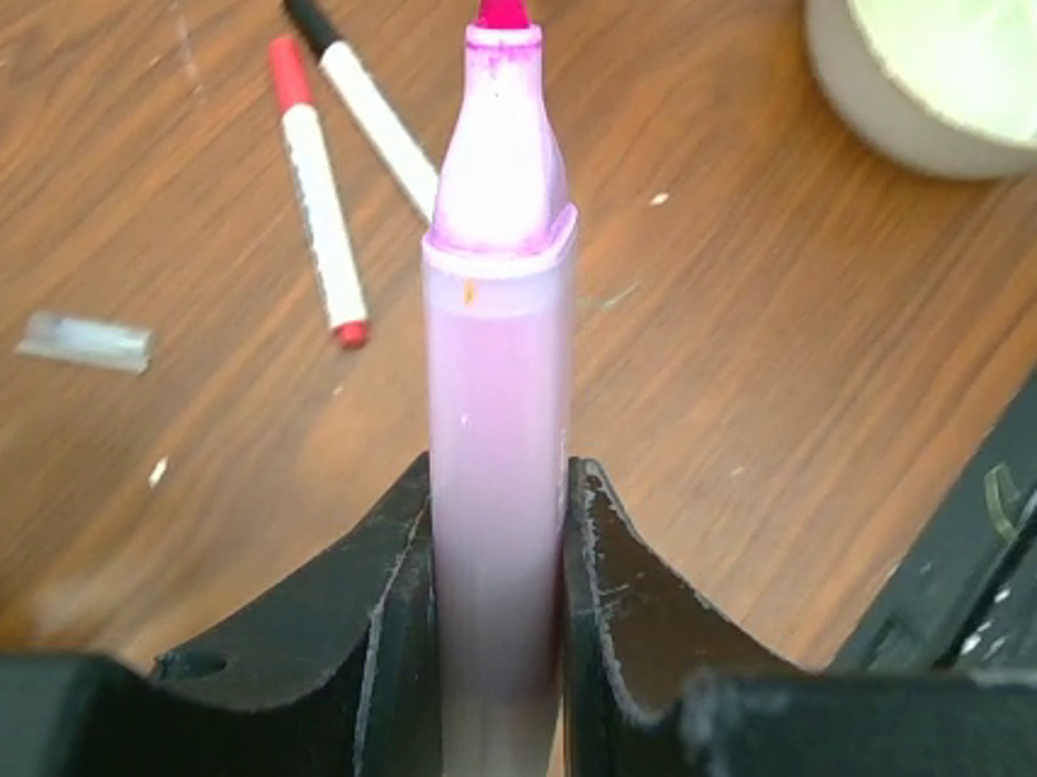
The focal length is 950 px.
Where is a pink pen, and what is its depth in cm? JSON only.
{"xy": [506, 224], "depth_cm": 9.0}
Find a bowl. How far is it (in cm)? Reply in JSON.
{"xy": [996, 1], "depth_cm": 41.9}
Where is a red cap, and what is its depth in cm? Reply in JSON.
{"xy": [285, 57], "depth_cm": 36.3}
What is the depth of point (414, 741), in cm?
8.2
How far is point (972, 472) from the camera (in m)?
0.375
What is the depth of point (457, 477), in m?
0.104
